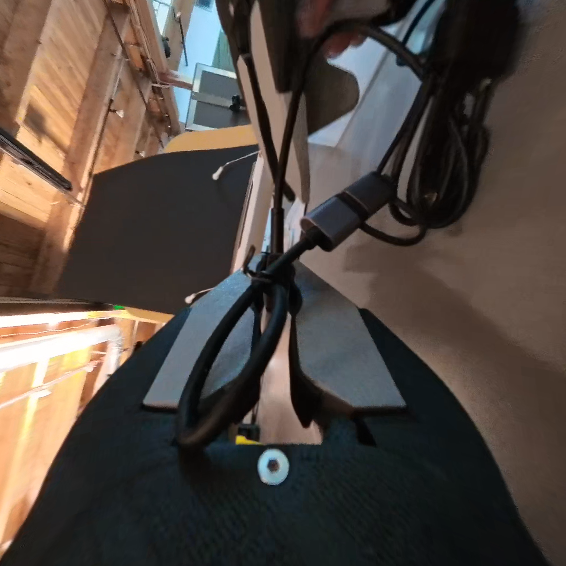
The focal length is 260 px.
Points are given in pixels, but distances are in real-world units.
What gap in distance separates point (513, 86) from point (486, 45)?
0.02m

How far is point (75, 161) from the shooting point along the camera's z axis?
3.70 meters

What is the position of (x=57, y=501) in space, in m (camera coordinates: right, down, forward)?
(-0.041, 0.040, 0.047)

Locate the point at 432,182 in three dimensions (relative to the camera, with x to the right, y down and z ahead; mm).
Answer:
(76, -51, 136)

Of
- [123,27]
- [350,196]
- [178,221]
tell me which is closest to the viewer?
[350,196]

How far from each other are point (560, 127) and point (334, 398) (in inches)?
4.76

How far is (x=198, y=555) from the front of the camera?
4.0 cm

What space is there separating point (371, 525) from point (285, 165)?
16.0 cm

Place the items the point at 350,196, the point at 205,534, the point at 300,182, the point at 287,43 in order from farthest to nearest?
the point at 300,182, the point at 287,43, the point at 350,196, the point at 205,534

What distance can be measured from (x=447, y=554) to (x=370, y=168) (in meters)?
0.25

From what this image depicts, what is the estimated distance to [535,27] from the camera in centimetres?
11.0

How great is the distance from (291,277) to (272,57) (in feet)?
0.37

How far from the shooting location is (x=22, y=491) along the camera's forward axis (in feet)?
13.37

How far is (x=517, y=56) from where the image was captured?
11.6 cm

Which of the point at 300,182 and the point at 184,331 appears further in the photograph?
the point at 300,182

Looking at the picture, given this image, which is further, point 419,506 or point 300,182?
point 300,182

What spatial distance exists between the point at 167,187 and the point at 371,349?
19.12 inches

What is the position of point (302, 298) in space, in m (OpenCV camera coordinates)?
(0.007, 0.006, 0.099)

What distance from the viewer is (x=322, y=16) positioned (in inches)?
5.53

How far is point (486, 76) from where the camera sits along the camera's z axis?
119 mm

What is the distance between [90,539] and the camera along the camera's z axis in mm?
41

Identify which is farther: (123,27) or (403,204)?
(123,27)

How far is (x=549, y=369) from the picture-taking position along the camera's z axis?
84 mm
